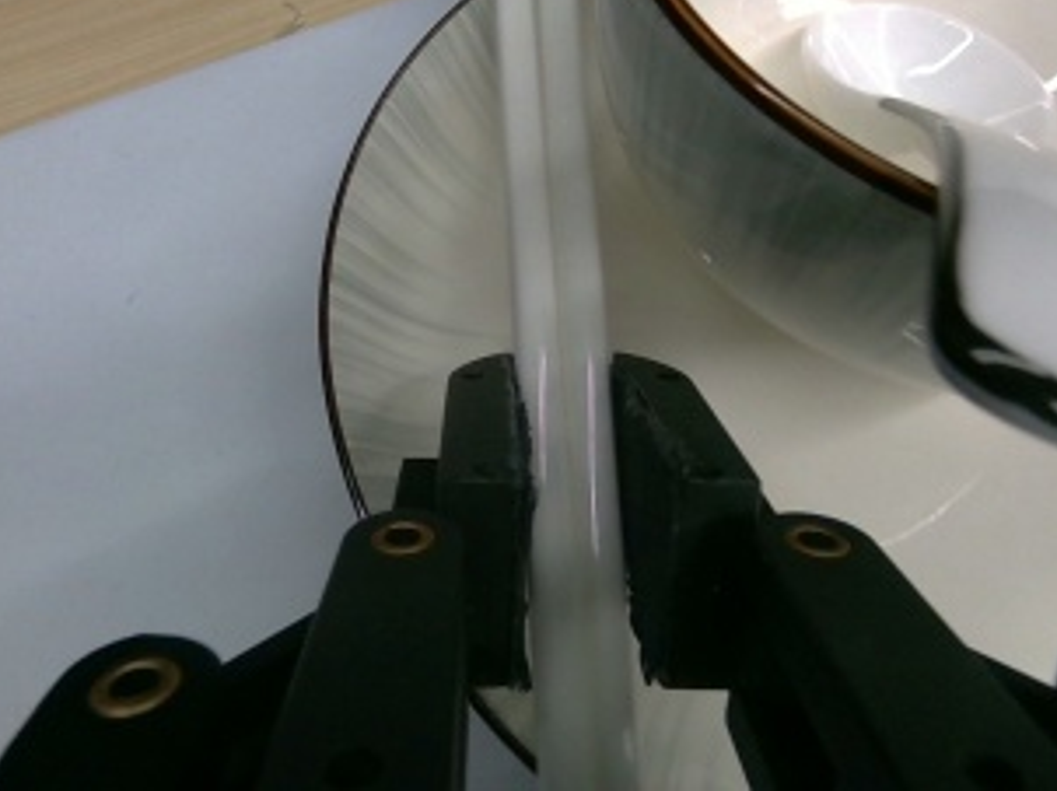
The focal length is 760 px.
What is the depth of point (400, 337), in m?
0.122
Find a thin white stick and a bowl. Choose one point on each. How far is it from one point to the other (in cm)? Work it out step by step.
Thin white stick: pixel (582, 642), depth ≈ 8.3 cm
Bowl: pixel (799, 201), depth ≈ 7.6 cm
Difference in the image plane ≈ 5.1 cm
Depth difference = 8.3 - 7.6 = 0.7 cm
Distance = √(difference in the image plane² + depth difference²) = √(5.1² + 0.7²) = 5.1 cm
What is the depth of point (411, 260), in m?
0.128
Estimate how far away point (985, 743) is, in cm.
4.5
